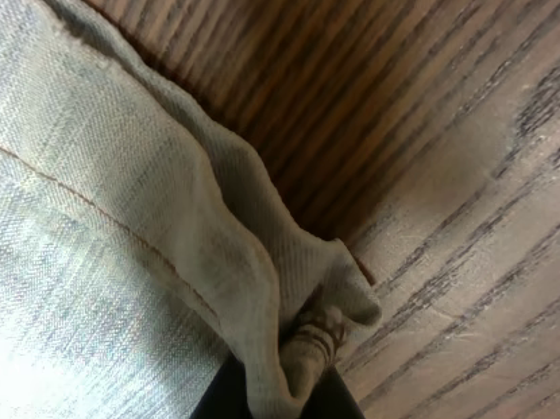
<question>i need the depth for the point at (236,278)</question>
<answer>About 8.2 cm</answer>
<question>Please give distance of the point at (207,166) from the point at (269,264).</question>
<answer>About 2.1 cm</answer>
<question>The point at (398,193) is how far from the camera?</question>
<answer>About 7.6 cm</answer>
